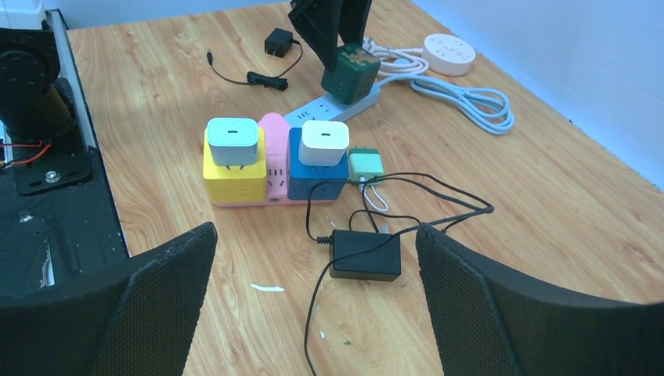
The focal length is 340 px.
With y growing downward, would a filter keeping objects whose y is greater than the y of the yellow cube at 236,184 keep the plug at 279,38?
a: yes
b: no
Answer: b
Is it correct to say that the yellow cube at 236,184 sits nearer to the camera than the white power strip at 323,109?
a: yes
b: no
Answer: a
